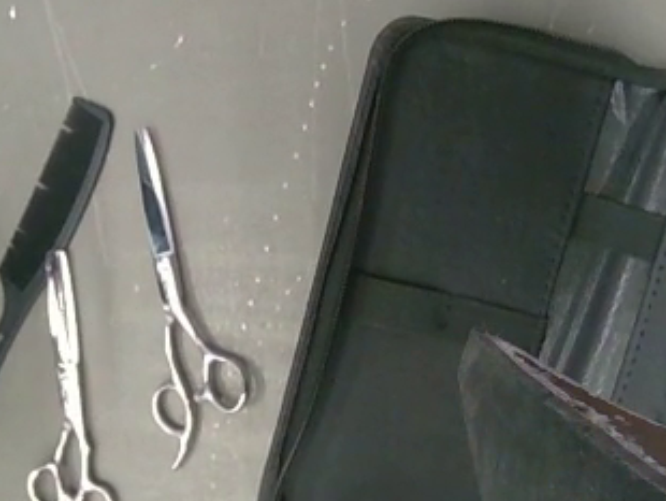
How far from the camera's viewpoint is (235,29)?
1.292 feet

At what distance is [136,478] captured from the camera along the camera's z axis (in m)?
0.427

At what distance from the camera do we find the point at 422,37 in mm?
322

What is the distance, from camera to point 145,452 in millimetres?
424

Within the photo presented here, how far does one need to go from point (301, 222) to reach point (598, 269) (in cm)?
12.8

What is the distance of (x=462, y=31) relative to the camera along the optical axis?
320mm

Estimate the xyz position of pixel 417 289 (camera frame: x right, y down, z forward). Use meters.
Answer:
(0.034, 0.016, 0.354)

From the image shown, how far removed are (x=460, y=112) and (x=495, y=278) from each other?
67mm

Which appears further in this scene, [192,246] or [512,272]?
[192,246]

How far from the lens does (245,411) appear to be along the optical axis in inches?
15.75

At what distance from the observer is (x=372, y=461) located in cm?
35.5

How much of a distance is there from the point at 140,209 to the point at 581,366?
21.9 cm

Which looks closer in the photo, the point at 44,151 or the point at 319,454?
the point at 319,454

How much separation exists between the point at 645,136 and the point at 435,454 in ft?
0.484

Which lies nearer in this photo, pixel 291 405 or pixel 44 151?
pixel 291 405

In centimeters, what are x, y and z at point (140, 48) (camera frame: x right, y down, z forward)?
(-9.7, -10.2, 41.5)

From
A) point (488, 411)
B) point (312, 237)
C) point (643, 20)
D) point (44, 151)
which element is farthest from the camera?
point (44, 151)

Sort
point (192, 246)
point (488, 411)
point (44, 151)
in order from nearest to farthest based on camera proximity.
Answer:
point (488, 411) → point (192, 246) → point (44, 151)

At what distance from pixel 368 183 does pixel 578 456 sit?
245 mm

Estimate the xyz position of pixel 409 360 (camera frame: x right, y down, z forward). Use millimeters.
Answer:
(30, 45, 351)

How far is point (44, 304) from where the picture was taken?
0.446m

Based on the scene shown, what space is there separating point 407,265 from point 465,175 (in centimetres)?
4.5

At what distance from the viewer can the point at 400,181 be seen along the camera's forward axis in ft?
1.151
